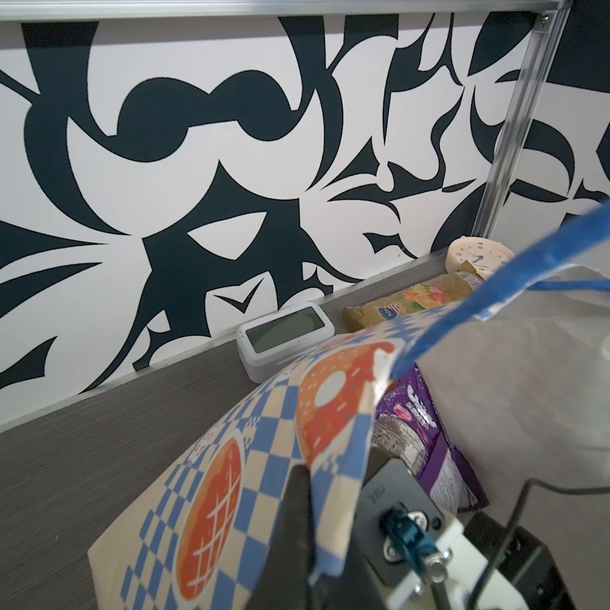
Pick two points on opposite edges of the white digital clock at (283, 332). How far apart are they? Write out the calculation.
True span: about 14.3 cm
Endpoints: (241, 361), (320, 308)
Apparent span = sqrt((320 - 241)^2 + (361 - 308)^2) = 95 px
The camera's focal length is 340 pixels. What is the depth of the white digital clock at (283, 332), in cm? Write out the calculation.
Distance = focal length * true span / apparent span = 340 * 14.3 / 95 = 51.2 cm
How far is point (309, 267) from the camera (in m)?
0.626
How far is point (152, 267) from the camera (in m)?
0.472
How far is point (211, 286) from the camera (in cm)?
53.5
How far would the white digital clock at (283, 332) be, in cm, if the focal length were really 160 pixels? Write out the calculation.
Distance = focal length * true span / apparent span = 160 * 14.3 / 95 = 24.1 cm
